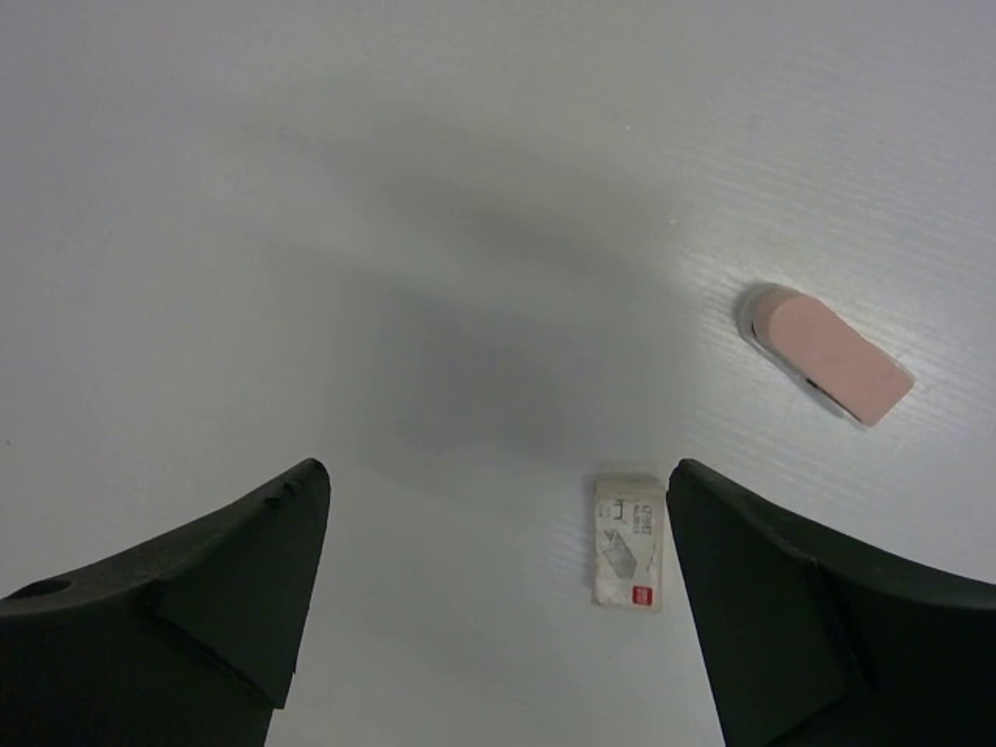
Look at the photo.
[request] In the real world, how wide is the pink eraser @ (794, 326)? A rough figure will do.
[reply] 2 centimetres
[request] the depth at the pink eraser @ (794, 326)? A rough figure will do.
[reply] 21 centimetres
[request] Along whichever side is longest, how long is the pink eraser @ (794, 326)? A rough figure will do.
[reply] 6 centimetres
